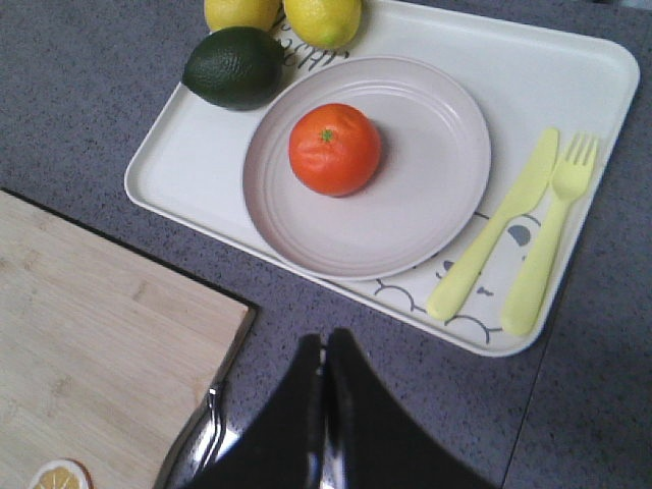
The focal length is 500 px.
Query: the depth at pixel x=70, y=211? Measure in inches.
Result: 19 inches
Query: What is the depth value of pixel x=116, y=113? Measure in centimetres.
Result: 52 centimetres
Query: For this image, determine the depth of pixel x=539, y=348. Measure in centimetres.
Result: 34 centimetres
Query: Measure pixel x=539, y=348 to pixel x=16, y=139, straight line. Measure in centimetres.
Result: 54 centimetres
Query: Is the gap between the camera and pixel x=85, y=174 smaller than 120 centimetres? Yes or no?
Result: yes
